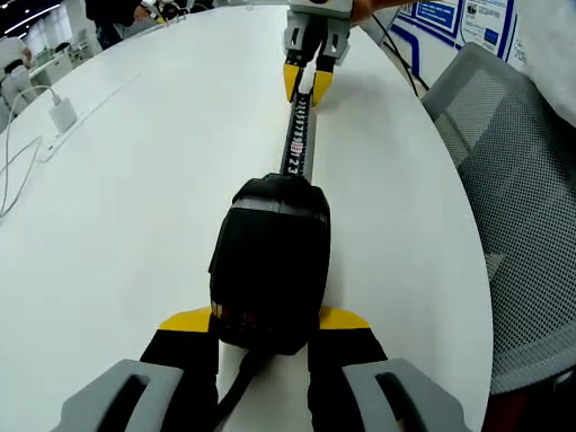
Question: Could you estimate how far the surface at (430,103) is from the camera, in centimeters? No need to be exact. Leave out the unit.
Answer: 33

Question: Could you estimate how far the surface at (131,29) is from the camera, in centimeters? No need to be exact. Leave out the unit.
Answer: 79

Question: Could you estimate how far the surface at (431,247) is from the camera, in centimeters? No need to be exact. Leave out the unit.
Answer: 18

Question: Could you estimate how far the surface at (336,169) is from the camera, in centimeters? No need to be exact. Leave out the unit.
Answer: 22

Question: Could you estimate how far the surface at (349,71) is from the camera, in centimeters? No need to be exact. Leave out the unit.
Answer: 39

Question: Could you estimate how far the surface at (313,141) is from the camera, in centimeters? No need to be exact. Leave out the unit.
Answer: 24

